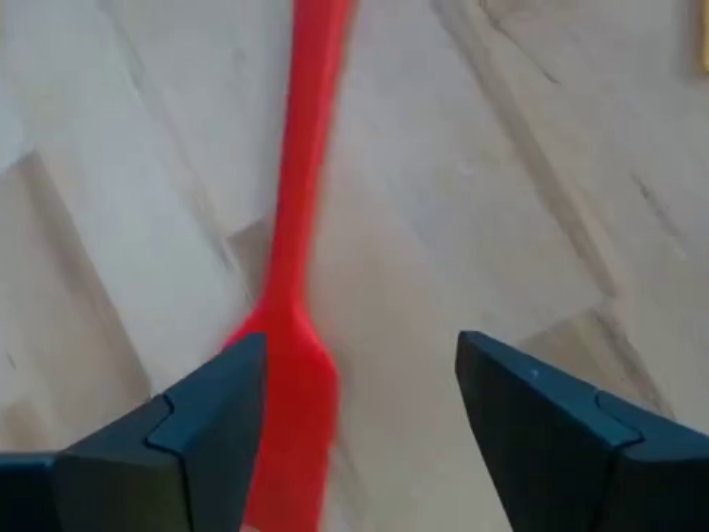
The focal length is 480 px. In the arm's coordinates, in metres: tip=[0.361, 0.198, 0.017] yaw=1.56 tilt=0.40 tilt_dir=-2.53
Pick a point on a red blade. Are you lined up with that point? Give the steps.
Red blade: at (285, 387)
Where the gripper would land: (385, 330)
Offset right in the image ≈ -0.028 m
Offset up in the image ≈ -0.016 m
Image right, in the arm's axes = (cos(yaw), sin(yaw)) = (cos(1.56), sin(1.56)) = (0.011, 1.000)
Image up, in the arm's axes = (-sin(yaw), cos(yaw)) = (-1.000, 0.011)
Move = offset right × image right + offset up × image up = -0.028 × (0.011, 1.000) + (-0.016) × (-1.000, 0.011) = (0.016, -0.028) m
New position = tip + move = (0.361, 0.198) + (0.016, -0.028) = (0.377, 0.170) m
Length of the move = √(0.016² + (-0.028)²) = 0.032 m
Lined up (within 0.02 m)? 0.032 ≥ 0.02, so no
